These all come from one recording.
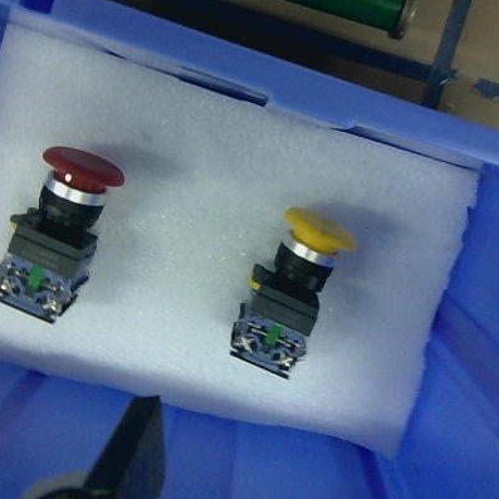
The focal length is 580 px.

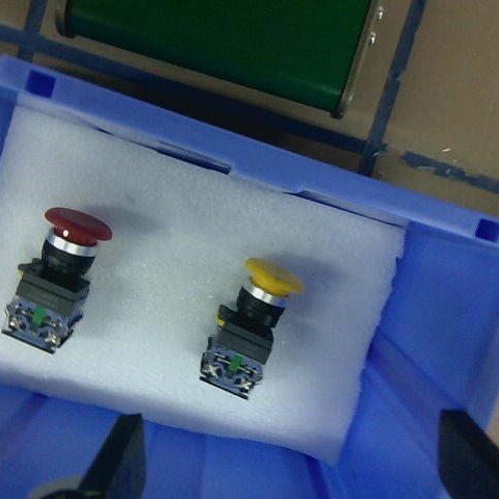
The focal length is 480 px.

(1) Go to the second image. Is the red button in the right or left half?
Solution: left
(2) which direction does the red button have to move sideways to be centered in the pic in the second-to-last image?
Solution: right
